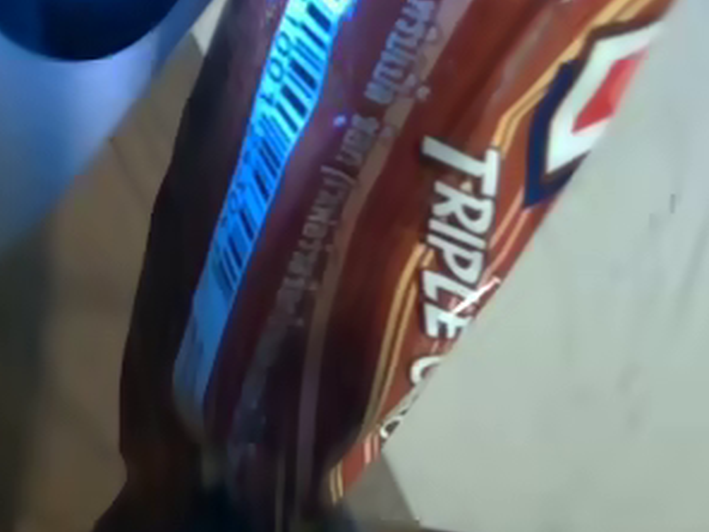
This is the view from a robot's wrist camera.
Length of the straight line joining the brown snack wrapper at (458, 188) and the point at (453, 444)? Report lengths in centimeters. 45.9 cm
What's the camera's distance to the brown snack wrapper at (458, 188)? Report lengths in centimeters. 7.0 cm
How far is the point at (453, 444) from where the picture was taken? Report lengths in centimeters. 51.0 cm
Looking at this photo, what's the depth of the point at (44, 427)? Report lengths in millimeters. 166 mm
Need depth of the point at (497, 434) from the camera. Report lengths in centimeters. 49.1 cm
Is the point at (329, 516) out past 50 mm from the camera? Yes
